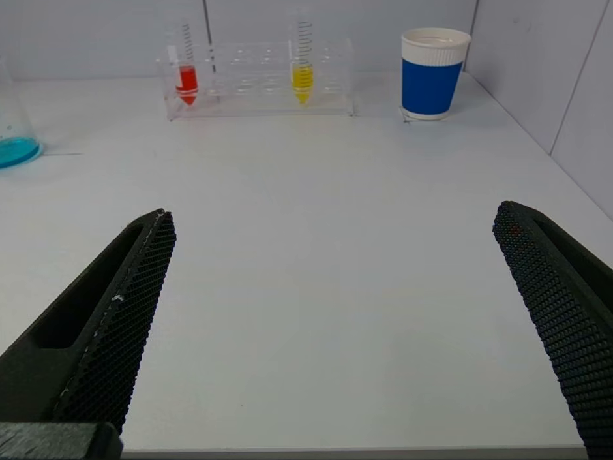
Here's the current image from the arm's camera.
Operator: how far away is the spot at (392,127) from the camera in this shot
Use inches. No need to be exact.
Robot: ~20 in
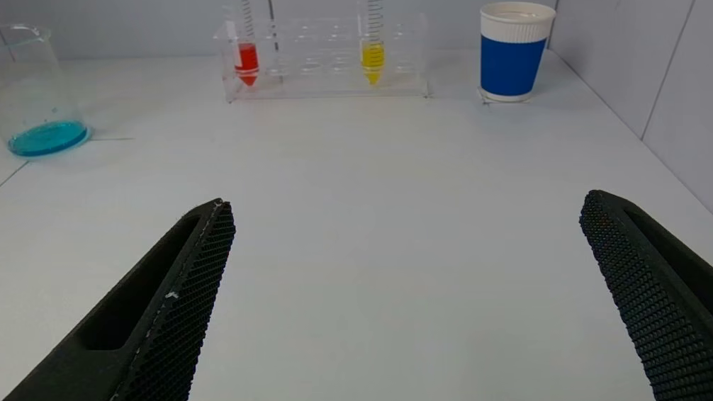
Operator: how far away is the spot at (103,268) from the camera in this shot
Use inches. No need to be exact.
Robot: ~12 in
